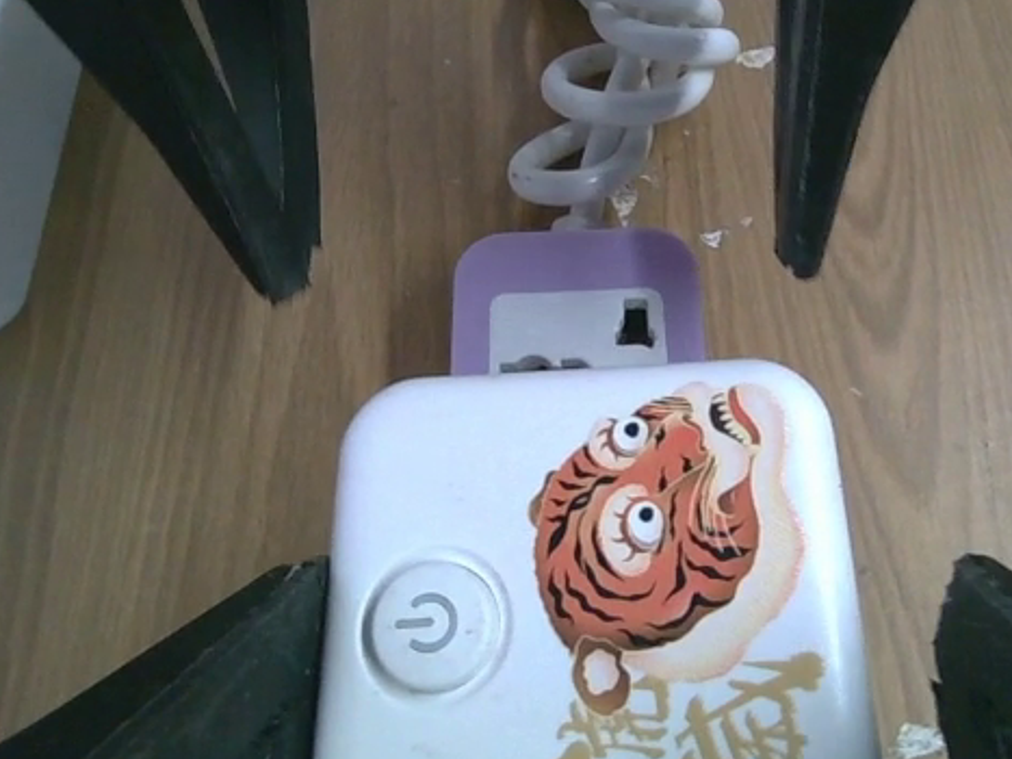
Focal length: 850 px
Input: If a cloth is pulled across the picture starting from the left edge, which gets covered first: the white power strip at <7, 74> or the round power-symbol button at <436, 625>?
Output: the white power strip
Input: Suppose the robot is aiming for the round power-symbol button at <436, 625> but is positioned above the white power strip at <7, 74> by mistake. To fix this, should it move right or left?
Output: right
Input: Does reaching the round power-symbol button at <436, 625> with the camera take a longer move than reaching the white power strip at <7, 74>?
Output: no
Input: Does the round power-symbol button at <436, 625> miss out on being the less distant of it and the white power strip at <7, 74> from the lens?
Output: no
Input: With a dark bar growing down from the image's top, would the round power-symbol button at <436, 625> stay uncovered longer than the white power strip at <7, 74>?
Output: yes
